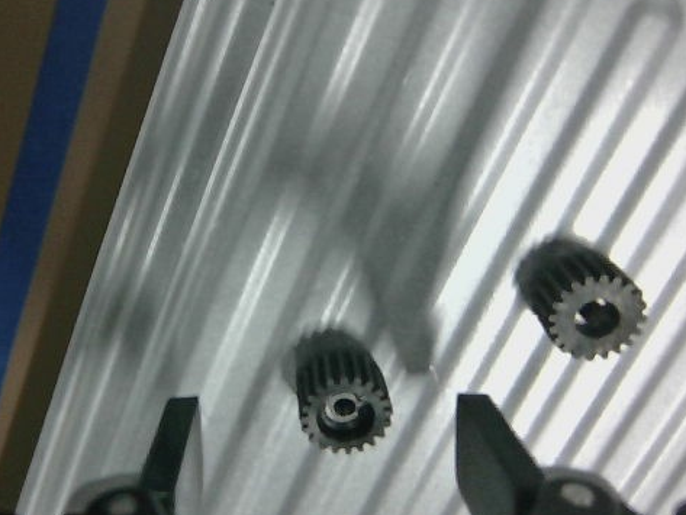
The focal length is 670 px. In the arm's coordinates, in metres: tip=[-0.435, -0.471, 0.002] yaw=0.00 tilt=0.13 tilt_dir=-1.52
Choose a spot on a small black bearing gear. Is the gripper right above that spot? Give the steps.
Small black bearing gear: at (343, 396)
Where the gripper would land: (326, 430)
Offset right in the picture ≈ 0.004 m
Offset up in the picture ≈ 0.010 m
Picture right, in the arm's axes = (cos(yaw), sin(yaw)) = (cos(0.00), sin(0.00)) = (1.000, 0.000)
Picture up, in the arm's axes = (-sin(yaw), cos(yaw)) = (0.000, 1.000)
Move = offset right × picture right + offset up × picture up = 0.004 × (1.000, 0.000) + 0.010 × (0.000, 1.000) = (0.004, 0.010) m
Target = tip + move = (-0.435, -0.471) + (0.004, 0.010) = (-0.431, -0.461) m
Distance to move = √(0.004² + 0.010²) = 0.011 m
Lined up (within 0.02 m)? 0.011 < 0.02, so yes
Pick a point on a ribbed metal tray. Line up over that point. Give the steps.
Ribbed metal tray: at (453, 52)
Where the gripper would land: (326, 430)
Offset right in the picture ≈ 0.027 m
Offset up in the picture ≈ 0.088 m
Picture right, in the arm's axes = (cos(yaw), sin(yaw)) = (cos(0.00), sin(0.00)) = (1.000, 0.000)
Picture up, in the arm's axes = (-sin(yaw), cos(yaw)) = (0.000, 1.000)
Move = offset right × picture right + offset up × picture up = 0.027 × (1.000, 0.000) + 0.088 × (0.000, 1.000) = (0.027, 0.088) m
Target = tip + move = (-0.435, -0.471) + (0.027, 0.088) = (-0.408, -0.383) m
Distance to move = √(0.027² + 0.088²) = 0.092 m
Lined up before moving (within 0.02 m)? 0.092 ≥ 0.02, so no
